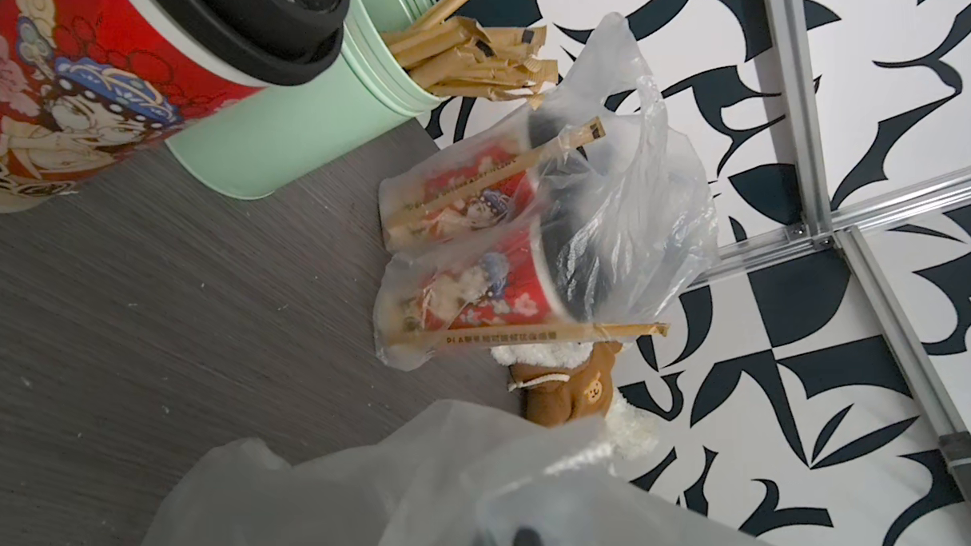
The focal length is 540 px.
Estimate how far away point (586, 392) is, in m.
0.642
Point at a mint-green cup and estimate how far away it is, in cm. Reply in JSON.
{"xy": [281, 133], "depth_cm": 30.9}
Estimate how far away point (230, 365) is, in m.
0.315
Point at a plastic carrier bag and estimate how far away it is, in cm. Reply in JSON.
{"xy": [590, 253], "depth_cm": 36.8}
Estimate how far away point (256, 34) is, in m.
0.165
